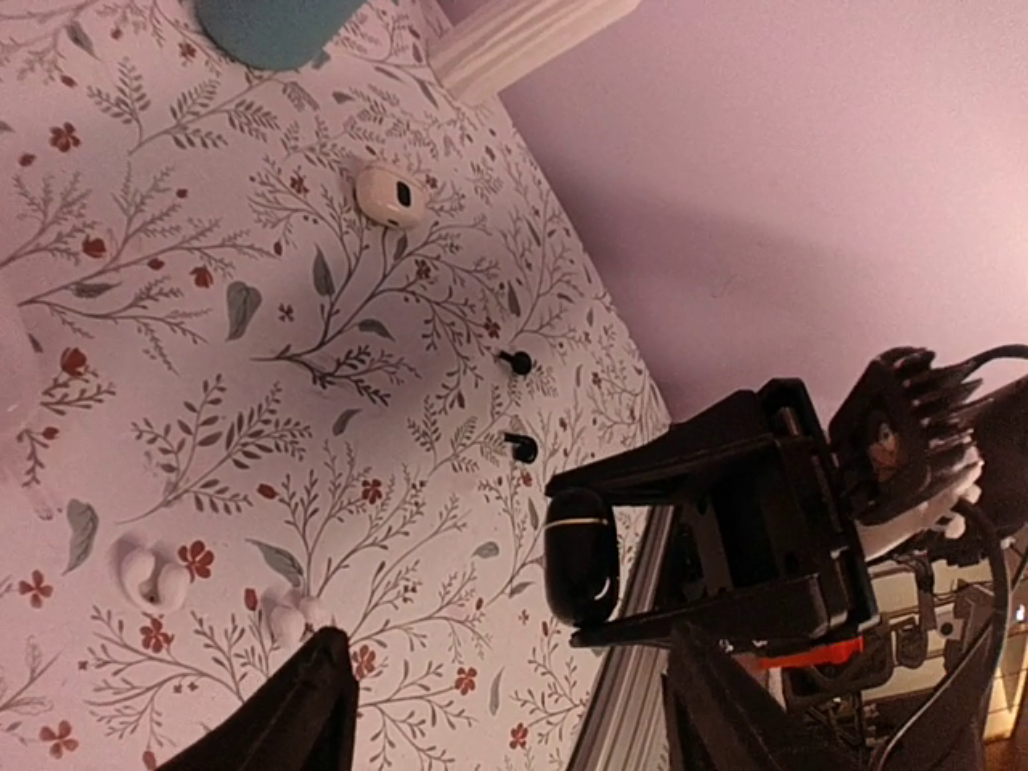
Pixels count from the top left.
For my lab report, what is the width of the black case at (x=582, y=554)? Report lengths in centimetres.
2.2 centimetres
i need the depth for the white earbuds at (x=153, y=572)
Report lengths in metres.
0.170 metres
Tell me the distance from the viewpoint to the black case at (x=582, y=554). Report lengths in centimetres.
15.3 centimetres
